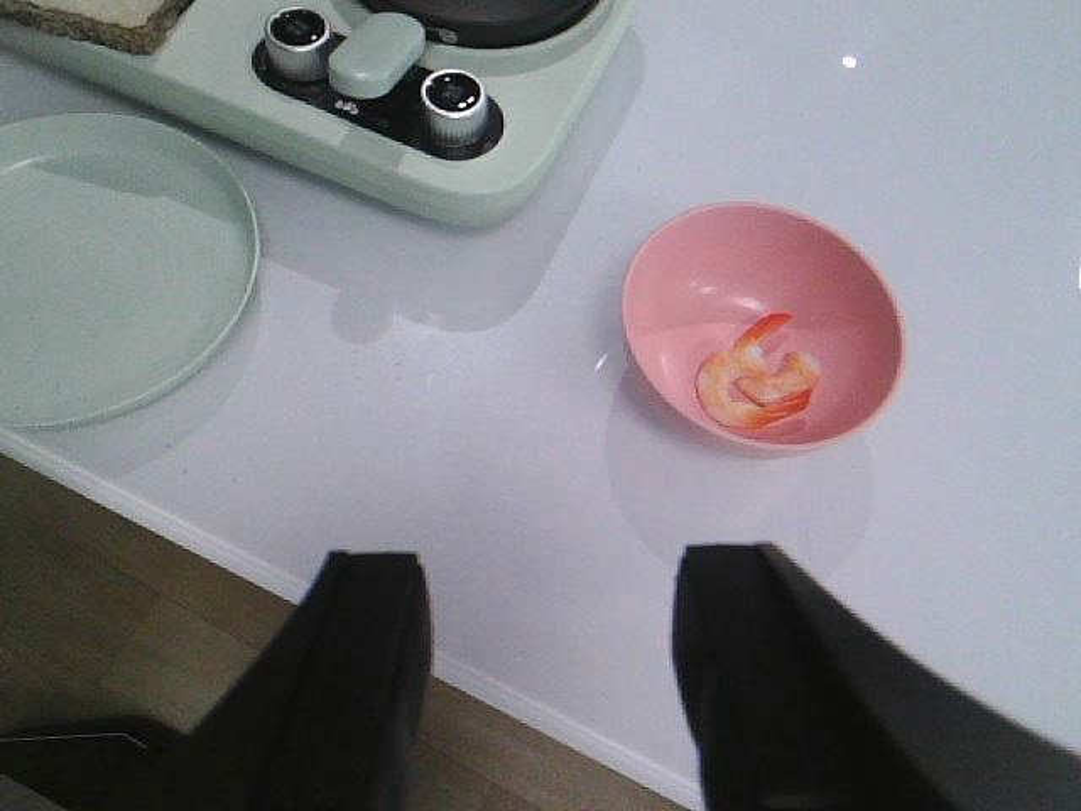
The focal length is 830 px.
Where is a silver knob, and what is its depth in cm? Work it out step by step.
Pixel: (451, 93)
Endpoints: (454, 70), (454, 146)
Size in the image = 146 − 70 = 76 px
Real size ≈ 3.7 cm
Distance = focal length × real size ÷ size in the image = 830 × 3.7 ÷ 76 = 40.4 cm
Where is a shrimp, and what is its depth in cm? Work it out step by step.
Pixel: (779, 396)
Endpoints: (704, 409), (803, 351)
Size in the image = √((803 − 704)² + (409 − 351)²) = 115 px
Real size ≈ 6.1 cm
Distance = focal length × real size ÷ size in the image = 830 × 6.1 ÷ 115 = 44.0 cm
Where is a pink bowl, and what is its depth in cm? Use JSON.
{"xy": [722, 266], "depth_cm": 43.3}
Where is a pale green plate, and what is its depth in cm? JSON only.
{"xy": [129, 232], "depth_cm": 43.6}
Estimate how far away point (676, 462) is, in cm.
41.5
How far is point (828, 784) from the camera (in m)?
0.078
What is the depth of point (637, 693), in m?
0.363
